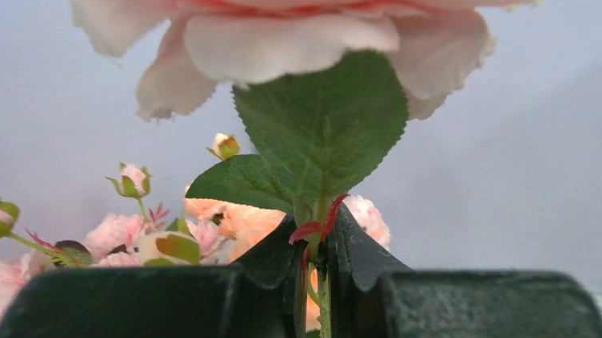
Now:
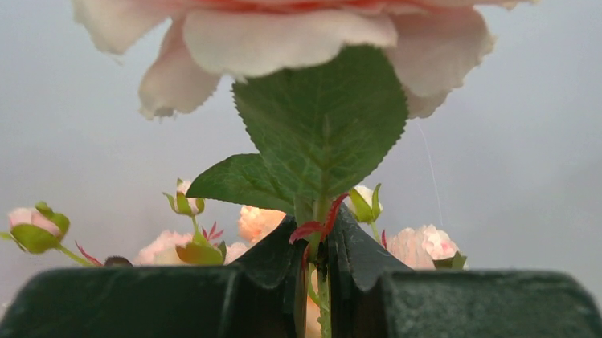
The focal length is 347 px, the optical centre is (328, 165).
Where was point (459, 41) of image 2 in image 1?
moved
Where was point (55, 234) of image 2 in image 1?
[7, 222]
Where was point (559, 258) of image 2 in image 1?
[468, 219]
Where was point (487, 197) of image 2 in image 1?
[411, 168]
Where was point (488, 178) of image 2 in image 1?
[412, 151]
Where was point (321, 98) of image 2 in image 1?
moved
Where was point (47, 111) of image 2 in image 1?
out of view
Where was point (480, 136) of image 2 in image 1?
hidden
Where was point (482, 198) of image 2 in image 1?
[407, 169]
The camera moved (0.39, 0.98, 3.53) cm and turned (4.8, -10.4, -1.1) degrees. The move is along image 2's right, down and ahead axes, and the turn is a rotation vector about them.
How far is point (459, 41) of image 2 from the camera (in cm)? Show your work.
In image 1: it moved, so can't triangulate
Depth by eye ≈ 7.3 cm
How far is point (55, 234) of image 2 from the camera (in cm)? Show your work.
In image 1: (7, 222)
Lens distortion: small
With the camera's turn undone = (7, 222) rotated by (-4.8, 10.4, 1.1) degrees = (103, 238)
Shift in x = 103 - 55 = 48 px
Pixels from centre = 103 - 328 = -225 px
Depth = (focal length × move right - pixels from centre × move ahead) / shift = (347 × 0.39 - (-225) × 3.53) / 48 = (135.33 - (-794.25)) / 48 = 929.58 / 48 = 19.4 cm
